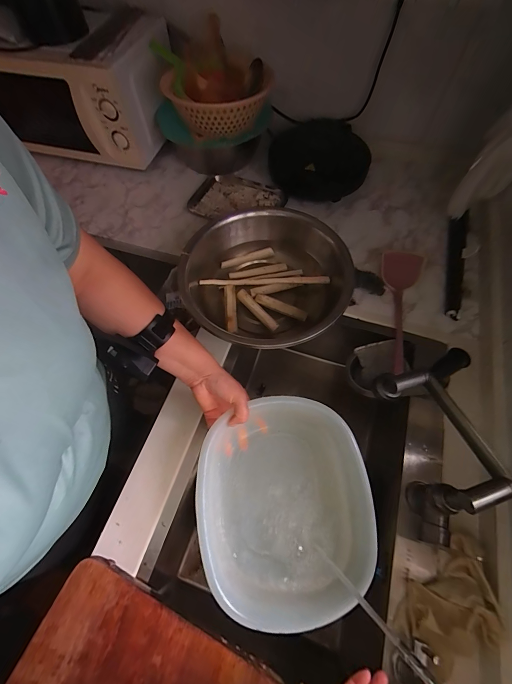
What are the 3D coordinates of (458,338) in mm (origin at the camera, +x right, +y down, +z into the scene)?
(426, -8, 641)

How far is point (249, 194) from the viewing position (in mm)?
834

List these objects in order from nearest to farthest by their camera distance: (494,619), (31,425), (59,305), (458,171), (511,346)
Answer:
(31,425) < (59,305) < (494,619) < (511,346) < (458,171)

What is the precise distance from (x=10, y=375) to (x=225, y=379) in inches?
11.98

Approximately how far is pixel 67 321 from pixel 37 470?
117 mm

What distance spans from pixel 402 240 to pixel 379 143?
313 millimetres

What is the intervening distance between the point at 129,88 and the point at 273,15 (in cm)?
38.9

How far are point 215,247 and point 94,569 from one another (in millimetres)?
622

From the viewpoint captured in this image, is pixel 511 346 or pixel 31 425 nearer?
pixel 31 425

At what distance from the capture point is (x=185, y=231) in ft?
2.563

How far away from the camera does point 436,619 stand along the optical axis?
0.438 m

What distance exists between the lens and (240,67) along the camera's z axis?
72.0 cm

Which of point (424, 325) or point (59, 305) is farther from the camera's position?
point (424, 325)

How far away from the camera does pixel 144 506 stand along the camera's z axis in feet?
1.715

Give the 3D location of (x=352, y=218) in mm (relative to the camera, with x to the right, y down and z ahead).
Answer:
(257, -329, 796)

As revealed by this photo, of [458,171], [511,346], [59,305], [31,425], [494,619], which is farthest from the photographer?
[458,171]

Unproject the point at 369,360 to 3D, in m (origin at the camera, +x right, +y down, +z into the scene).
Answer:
(0.256, 0.041, 0.687)

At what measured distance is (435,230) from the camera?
76.2 cm

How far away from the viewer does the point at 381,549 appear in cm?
52.1

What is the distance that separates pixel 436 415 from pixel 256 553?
0.732m

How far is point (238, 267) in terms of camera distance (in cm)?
69.8

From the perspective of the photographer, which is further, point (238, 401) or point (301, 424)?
point (301, 424)

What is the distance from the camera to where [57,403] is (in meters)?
0.239
